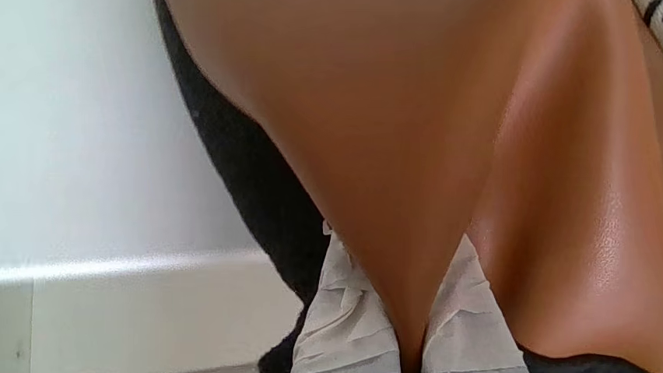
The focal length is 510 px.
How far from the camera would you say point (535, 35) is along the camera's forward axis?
0.428 feet

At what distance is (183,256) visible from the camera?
0.27 metres

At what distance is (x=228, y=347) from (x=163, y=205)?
448 mm

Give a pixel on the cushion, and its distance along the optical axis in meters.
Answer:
(468, 137), 0.123 meters

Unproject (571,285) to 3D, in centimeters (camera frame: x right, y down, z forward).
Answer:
(6.6, 2.7, 13.6)

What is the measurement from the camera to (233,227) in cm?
28.5

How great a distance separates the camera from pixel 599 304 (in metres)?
0.14

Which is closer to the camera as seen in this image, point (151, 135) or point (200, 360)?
point (151, 135)

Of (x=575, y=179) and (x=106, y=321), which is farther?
(x=106, y=321)

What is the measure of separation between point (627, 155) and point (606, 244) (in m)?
0.02

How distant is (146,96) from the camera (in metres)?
0.31

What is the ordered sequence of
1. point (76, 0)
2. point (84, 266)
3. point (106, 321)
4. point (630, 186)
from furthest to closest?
point (106, 321)
point (76, 0)
point (84, 266)
point (630, 186)

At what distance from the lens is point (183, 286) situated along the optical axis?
689 mm

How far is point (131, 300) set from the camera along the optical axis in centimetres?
66.2

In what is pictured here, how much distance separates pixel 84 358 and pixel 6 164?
17.16 inches

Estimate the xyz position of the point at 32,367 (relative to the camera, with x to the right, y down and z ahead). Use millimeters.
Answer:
(-354, 214, 588)

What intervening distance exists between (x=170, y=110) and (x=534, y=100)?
230 mm

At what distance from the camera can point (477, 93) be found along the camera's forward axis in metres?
0.13
